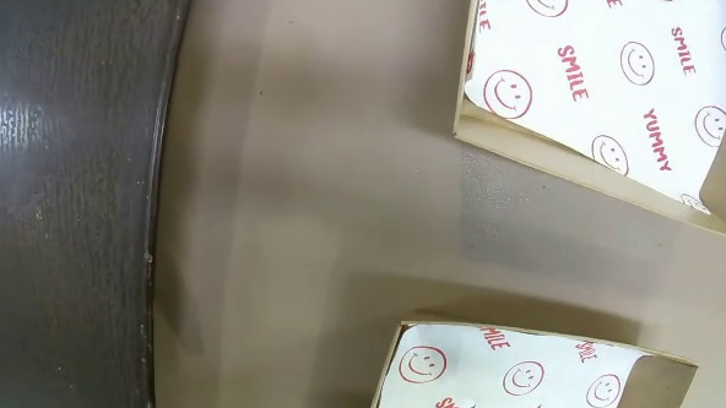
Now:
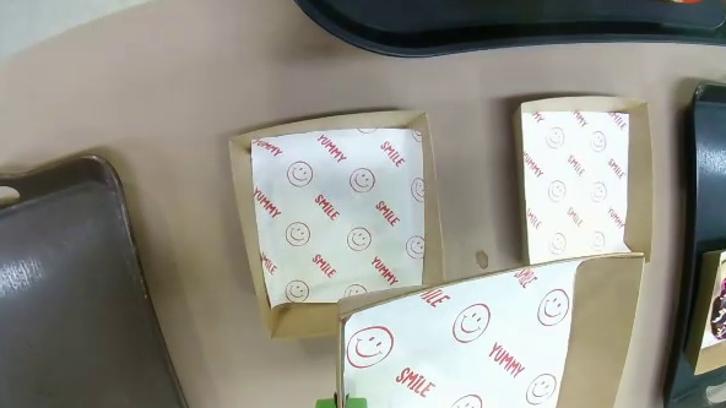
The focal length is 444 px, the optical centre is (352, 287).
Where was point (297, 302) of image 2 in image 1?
[502, 115]
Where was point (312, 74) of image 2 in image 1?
out of view
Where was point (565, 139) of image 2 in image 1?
out of view
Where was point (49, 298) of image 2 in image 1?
out of view
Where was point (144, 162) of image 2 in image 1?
out of view
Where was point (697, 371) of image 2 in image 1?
out of view
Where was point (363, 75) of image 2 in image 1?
out of view
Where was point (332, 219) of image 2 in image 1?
[610, 9]
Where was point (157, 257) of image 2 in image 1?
out of view
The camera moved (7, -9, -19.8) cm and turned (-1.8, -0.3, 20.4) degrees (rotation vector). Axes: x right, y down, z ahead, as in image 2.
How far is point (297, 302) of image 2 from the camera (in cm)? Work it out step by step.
Same point in image 1: (502, 115)
Lens distortion: too large to triangulate
Estimated depth: about 33.6 cm
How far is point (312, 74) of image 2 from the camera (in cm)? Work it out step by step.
Same point in image 1: out of view, so can't triangulate
Estimated depth: about 28.9 cm
